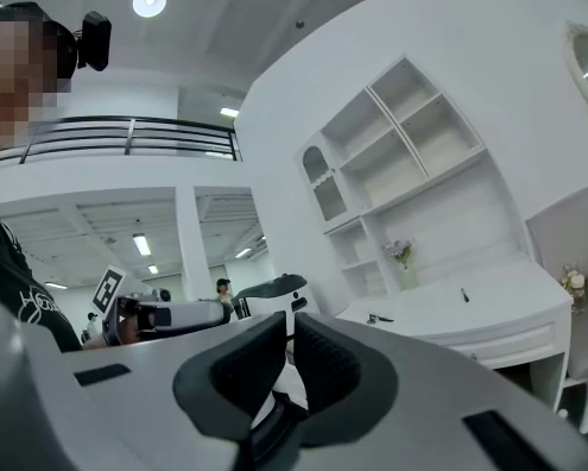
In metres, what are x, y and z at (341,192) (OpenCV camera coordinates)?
(0.296, -0.267, 1.072)

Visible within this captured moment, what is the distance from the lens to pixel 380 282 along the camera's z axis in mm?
1197

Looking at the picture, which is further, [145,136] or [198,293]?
[145,136]

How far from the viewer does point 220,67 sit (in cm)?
278.3

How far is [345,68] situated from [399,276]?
1663mm

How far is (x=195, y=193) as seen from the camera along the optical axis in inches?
84.26

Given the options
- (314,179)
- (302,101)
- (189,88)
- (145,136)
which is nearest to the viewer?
(314,179)

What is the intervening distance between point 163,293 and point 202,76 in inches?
183.83

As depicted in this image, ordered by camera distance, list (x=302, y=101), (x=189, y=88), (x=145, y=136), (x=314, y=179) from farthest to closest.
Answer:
(x=189, y=88) → (x=145, y=136) → (x=302, y=101) → (x=314, y=179)

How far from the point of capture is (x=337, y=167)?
106.7 cm

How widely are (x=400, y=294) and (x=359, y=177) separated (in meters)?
0.816

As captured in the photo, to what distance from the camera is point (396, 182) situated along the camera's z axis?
1.047 metres

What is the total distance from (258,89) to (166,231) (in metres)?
3.148

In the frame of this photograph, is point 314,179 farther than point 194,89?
No

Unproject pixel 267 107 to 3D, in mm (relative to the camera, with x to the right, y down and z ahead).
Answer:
(-332, -1665, 2003)

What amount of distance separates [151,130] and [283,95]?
2054 mm

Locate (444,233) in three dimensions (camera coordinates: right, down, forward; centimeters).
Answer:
(87.0, -0.2, 86.6)

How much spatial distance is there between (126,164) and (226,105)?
3.130 meters

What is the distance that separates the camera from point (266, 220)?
7.405ft

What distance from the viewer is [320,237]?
1.615 m

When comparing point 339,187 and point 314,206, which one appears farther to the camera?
point 314,206

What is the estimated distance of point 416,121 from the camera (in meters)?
0.765

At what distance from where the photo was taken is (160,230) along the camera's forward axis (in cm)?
307.9
